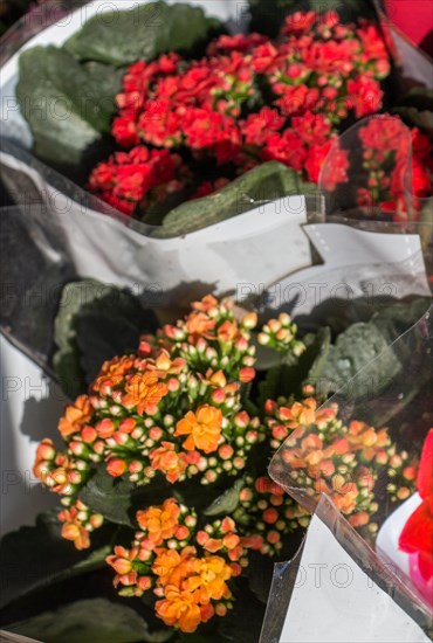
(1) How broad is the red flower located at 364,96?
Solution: 16mm
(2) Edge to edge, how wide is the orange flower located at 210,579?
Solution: 16mm
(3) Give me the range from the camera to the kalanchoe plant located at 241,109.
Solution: 596mm
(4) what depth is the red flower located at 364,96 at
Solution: 570mm
